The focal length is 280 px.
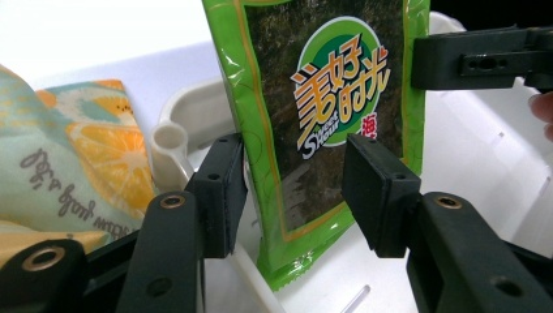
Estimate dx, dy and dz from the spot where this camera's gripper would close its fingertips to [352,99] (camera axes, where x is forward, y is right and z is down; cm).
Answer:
(1.3, 2.8, -2.0)

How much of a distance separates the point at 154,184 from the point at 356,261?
4.63 inches

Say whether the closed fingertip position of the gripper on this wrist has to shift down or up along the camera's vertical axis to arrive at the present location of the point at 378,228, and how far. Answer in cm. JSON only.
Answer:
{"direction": "down", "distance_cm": 2.3}

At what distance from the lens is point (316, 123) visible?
0.113 metres

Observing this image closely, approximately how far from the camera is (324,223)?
0.130 metres

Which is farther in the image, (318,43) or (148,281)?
(318,43)

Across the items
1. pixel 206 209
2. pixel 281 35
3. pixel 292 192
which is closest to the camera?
pixel 206 209

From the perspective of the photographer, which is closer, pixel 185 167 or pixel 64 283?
pixel 64 283

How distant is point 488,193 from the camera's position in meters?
0.226

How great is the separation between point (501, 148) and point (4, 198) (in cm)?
33.9

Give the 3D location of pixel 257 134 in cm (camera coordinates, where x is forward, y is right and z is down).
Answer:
(9.6, -0.6, -0.7)

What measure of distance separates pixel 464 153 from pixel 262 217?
0.709 ft

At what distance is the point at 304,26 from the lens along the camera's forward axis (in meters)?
0.099

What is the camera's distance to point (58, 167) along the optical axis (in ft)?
0.252

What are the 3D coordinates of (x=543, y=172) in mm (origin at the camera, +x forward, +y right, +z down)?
(262, 248, 15)

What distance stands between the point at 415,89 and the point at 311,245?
92 mm

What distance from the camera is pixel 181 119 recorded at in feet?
0.477

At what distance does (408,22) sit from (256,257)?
135 millimetres

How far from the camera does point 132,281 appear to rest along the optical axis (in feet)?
0.151

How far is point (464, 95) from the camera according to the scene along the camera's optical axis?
0.932 ft

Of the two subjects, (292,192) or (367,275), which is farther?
(367,275)

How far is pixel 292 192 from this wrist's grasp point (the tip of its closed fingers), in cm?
2.2

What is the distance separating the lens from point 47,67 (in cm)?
16.6

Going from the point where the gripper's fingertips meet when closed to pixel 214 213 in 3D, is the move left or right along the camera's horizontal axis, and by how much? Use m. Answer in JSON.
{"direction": "left", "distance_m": 0.021}

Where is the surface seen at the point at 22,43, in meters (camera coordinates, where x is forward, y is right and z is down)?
(0.168, -0.152, -0.068)

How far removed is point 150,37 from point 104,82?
0.197 feet

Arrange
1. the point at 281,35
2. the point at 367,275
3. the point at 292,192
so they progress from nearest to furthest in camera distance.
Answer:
the point at 281,35
the point at 292,192
the point at 367,275
